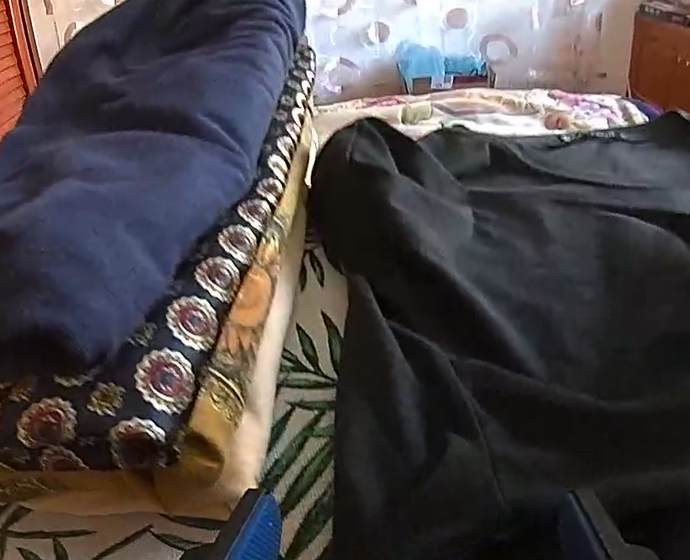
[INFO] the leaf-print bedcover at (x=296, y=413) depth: 7.1 inches
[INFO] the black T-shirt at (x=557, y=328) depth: 7.4 inches
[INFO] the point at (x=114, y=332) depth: 4.3 inches
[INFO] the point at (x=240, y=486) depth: 5.7 inches
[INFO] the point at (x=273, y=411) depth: 7.1 inches
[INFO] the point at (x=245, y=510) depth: 3.8 inches
